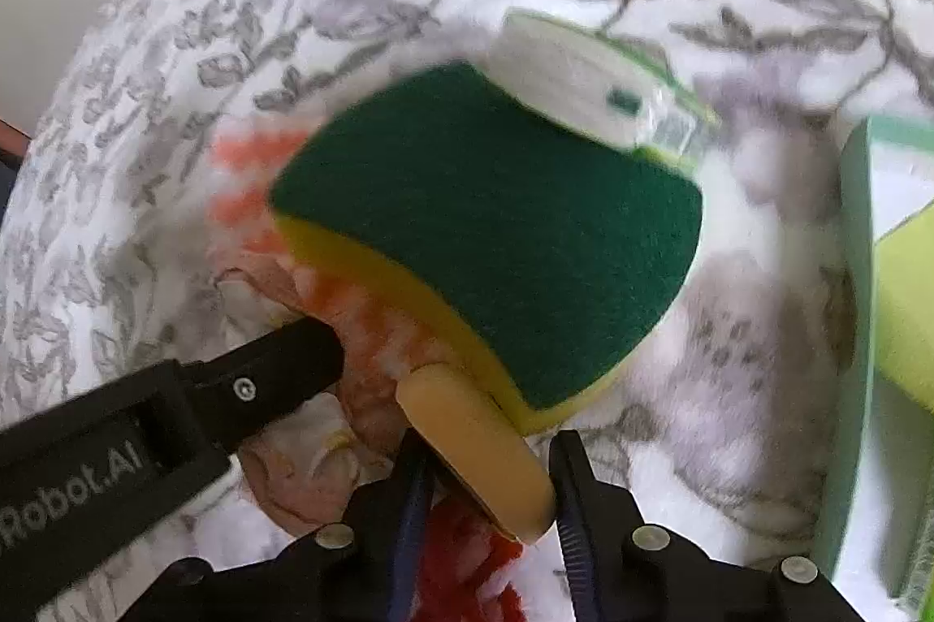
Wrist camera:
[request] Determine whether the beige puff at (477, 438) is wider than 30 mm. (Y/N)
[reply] N
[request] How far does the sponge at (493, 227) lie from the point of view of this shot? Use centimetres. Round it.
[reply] It's about 11 cm away.
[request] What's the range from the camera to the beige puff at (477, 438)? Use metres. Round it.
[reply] It's roughly 0.10 m from the lens.
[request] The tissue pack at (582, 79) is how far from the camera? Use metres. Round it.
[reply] That's 0.10 m.
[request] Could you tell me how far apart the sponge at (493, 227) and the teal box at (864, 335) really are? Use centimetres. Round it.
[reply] Approximately 10 cm.
